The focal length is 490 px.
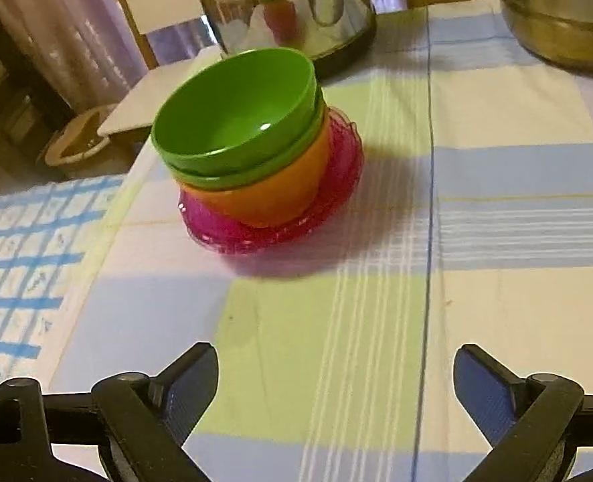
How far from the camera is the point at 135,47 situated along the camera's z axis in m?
1.796

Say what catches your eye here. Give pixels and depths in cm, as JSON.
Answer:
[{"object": "pink plates", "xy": [344, 168], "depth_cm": 42.6}, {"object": "table", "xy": [539, 239], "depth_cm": 36.4}]

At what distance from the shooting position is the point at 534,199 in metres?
0.393

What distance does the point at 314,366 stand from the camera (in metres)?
0.365

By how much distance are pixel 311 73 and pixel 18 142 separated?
6.934ft

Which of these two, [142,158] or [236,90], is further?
[142,158]

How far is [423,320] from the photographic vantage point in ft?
1.179

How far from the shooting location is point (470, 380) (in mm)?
112

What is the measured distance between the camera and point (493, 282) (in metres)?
0.356

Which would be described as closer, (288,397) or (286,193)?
(288,397)

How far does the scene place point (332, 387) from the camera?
349mm

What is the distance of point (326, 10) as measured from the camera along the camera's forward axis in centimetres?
53.8

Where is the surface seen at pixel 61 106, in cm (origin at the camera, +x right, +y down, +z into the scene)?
(-116.3, -64.9, 220.3)

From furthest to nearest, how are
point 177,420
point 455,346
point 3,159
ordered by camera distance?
point 3,159 > point 455,346 > point 177,420

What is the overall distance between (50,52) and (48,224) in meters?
1.246

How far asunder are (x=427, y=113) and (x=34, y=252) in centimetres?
100.3

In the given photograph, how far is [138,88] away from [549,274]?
164.6 cm

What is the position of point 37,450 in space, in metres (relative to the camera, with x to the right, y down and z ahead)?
(-0.040, 0.032, 0.064)
